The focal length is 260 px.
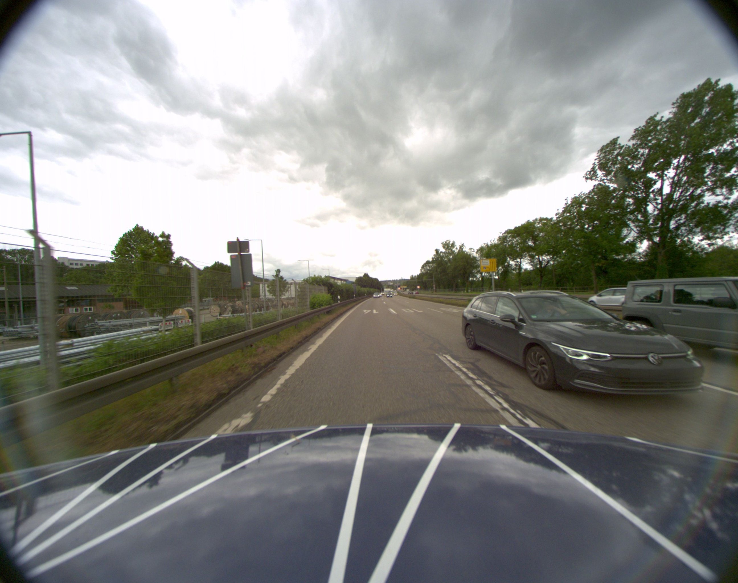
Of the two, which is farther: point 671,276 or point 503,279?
point 503,279

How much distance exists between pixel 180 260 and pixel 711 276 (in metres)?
51.8

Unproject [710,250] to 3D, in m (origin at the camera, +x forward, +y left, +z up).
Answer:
(26.03, -34.18, 4.35)

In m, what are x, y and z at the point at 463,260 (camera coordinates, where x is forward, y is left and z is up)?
(67.12, -24.19, 8.81)

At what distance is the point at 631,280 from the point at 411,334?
43.1m

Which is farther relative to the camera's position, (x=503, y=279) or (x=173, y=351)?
(x=503, y=279)

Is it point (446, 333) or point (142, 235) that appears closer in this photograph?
point (446, 333)

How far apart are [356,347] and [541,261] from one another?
52200 millimetres

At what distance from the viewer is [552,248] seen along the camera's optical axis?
39377mm

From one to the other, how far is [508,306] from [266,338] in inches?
247

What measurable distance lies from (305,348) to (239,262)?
123 inches

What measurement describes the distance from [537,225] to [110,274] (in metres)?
77.3

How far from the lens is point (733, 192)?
76.1ft

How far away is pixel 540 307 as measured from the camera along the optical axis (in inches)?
238

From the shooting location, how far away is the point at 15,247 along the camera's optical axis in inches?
114

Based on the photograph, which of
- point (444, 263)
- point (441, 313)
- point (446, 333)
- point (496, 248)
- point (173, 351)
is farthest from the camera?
point (444, 263)

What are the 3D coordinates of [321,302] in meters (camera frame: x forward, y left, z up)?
(15.70, 3.00, -0.47)

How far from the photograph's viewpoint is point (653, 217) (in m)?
30.6

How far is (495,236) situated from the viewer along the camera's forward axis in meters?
62.5

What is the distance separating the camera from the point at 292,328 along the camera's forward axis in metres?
8.68

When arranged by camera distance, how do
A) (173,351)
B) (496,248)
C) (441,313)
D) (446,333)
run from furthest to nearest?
1. (496,248)
2. (441,313)
3. (446,333)
4. (173,351)

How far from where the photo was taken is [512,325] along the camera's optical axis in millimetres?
5141

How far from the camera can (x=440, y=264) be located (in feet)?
258
